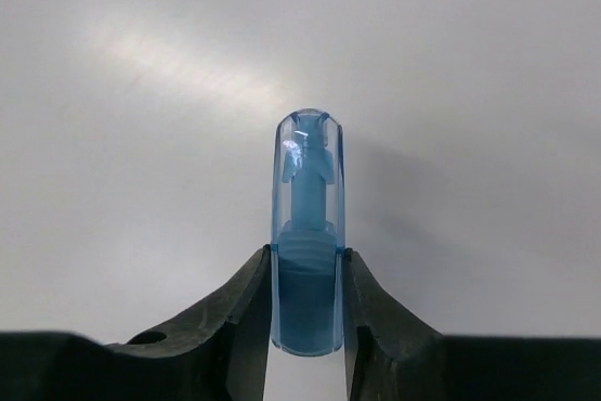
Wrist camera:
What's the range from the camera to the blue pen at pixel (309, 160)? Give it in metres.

0.126 metres.

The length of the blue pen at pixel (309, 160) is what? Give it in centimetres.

7.9 centimetres.

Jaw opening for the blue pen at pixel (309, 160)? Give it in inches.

0.9 inches.

